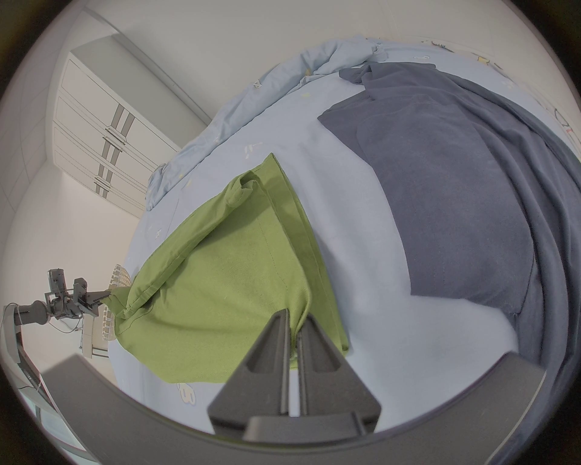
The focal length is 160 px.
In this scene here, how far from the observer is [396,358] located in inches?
2.68

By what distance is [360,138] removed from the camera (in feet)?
0.511

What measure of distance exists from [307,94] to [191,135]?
4.074 ft

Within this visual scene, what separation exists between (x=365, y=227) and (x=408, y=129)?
122 millimetres

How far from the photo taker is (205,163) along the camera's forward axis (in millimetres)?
451

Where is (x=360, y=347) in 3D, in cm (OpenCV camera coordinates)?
(4.6, 7.4, 8.2)

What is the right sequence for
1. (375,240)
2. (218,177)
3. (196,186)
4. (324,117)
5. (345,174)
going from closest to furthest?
(375,240)
(345,174)
(324,117)
(218,177)
(196,186)

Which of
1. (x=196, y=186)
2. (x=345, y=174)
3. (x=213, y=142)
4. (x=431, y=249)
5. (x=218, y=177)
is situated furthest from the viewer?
(x=213, y=142)

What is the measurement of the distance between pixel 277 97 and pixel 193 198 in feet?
1.317

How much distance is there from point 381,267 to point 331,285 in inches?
1.51

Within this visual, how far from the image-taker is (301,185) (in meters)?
0.175

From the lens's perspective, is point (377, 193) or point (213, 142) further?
point (213, 142)

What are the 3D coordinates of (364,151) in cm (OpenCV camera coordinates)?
(8.0, -8.7, 14.8)

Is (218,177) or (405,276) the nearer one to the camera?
(405,276)

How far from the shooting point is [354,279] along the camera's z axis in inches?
4.17

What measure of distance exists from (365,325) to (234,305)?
105mm

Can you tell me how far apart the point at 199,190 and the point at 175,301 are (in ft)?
0.898

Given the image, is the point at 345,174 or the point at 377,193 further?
the point at 345,174

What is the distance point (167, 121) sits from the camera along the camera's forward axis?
2.771ft

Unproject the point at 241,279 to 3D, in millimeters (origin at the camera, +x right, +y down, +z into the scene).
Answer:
(-43, 41, 133)

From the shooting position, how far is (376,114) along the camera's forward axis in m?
0.151

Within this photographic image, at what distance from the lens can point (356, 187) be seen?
0.454 ft

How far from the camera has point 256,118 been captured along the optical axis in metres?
0.411
